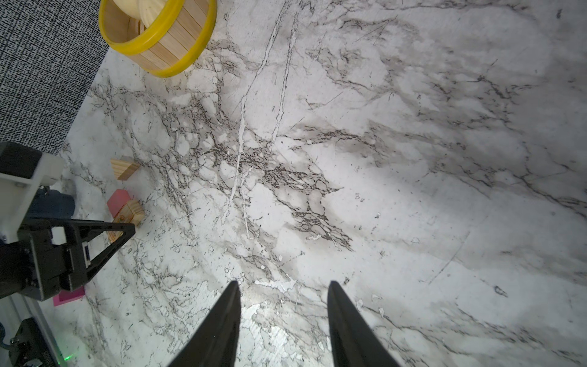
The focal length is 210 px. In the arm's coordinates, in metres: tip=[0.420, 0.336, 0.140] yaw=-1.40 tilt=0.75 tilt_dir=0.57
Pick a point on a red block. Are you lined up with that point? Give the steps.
Red block: at (119, 199)
Going straight down, the gripper lands at: (324, 254)
Offset right in the image: about -0.299 m
Offset up in the image: about 0.063 m
Image right, in the arm's axes = (cos(yaw), sin(yaw)) = (cos(-1.40), sin(-1.40)) = (0.170, -0.985)
Image up, in the arm's axes = (-sin(yaw), cos(yaw)) = (0.985, 0.170)
Move = offset right * image right + offset up * image up = -0.299 * (0.170, -0.985) + 0.063 * (0.985, 0.170) = (0.011, 0.305) m
New position = tip + move = (0.420, 0.336) + (0.011, 0.305) = (0.431, 0.641) m
Length of the move = sqrt(0.011^2 + 0.305^2) = 0.305 m
Lined up (within 0.02 m)? 0.305 >= 0.02, so no
